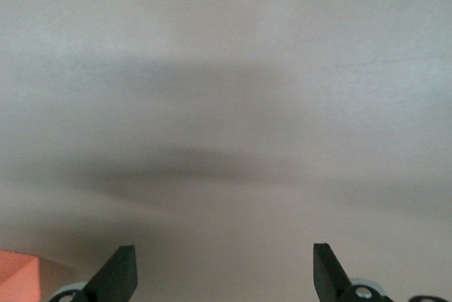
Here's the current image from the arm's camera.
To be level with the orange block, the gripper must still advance 17.0 centimetres.
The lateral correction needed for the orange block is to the left.
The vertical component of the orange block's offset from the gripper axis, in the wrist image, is 12.1 centimetres down.
